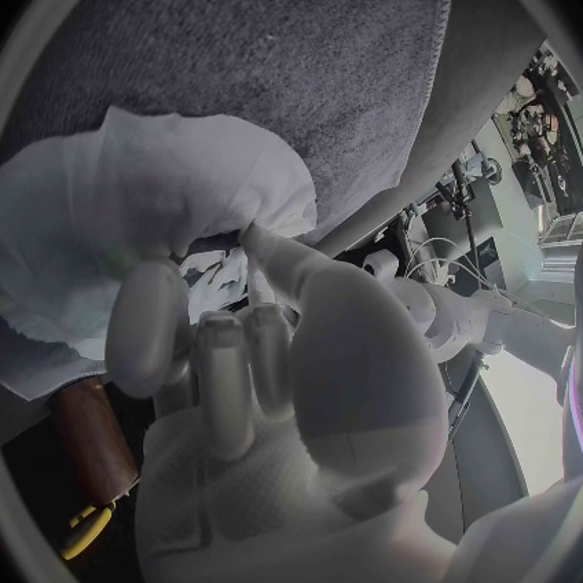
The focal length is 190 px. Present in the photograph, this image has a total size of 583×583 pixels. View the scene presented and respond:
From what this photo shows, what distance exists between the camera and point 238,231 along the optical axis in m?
0.113

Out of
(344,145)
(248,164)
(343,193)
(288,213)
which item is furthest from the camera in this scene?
(343,193)

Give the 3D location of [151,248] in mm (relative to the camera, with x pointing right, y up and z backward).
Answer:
(-63, 16, -69)

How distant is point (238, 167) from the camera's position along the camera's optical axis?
6.5 cm

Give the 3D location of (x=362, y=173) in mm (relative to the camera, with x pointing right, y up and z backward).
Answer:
(57, 77, -133)

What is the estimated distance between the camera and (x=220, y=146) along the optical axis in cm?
5.2

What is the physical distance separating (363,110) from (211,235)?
94mm

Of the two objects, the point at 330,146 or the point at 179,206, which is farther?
the point at 330,146

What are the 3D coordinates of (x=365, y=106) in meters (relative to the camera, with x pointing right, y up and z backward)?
(0.034, 0.069, -0.066)

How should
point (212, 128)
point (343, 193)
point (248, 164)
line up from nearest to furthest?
1. point (212, 128)
2. point (248, 164)
3. point (343, 193)

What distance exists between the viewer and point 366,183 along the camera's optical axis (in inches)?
6.11

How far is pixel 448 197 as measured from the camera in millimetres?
528

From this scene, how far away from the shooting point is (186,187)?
0.187 ft

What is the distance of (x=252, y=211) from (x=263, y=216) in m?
0.013

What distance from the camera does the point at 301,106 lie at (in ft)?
0.180

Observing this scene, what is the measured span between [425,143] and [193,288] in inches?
9.67

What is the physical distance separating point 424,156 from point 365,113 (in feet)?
0.535

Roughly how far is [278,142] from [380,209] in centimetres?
31.5

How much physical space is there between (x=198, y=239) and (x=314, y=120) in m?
0.074

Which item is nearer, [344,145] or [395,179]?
[344,145]

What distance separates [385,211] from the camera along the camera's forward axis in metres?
0.354

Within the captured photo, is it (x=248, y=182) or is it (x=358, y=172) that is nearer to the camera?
(x=248, y=182)

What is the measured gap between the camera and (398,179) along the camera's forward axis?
182mm
